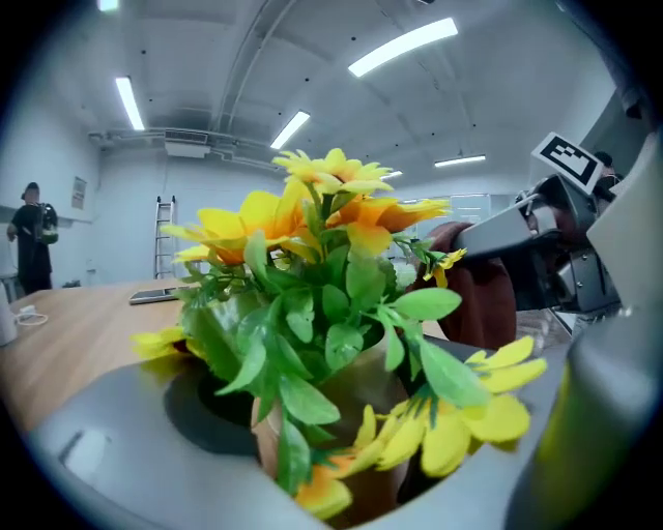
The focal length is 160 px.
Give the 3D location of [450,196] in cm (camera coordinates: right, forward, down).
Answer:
(348.0, 368.2, -190.9)

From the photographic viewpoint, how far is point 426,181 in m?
4.055

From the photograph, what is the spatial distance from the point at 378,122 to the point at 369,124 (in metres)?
0.212

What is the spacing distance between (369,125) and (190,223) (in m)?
4.395

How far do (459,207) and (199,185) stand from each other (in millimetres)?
6535

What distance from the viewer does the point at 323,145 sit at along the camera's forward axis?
363.0 centimetres

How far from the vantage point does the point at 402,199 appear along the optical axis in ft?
15.213

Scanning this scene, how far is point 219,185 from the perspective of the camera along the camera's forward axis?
2.832 meters

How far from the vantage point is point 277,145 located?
2.460 m

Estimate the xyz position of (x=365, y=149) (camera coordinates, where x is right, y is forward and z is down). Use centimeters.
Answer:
(97.7, 374.4, -312.6)

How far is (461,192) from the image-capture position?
11.322 feet

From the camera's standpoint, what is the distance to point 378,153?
12.735 feet

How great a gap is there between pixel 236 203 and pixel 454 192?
18.910 ft

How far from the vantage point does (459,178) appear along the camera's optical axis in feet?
11.197

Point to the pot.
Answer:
(367, 389)
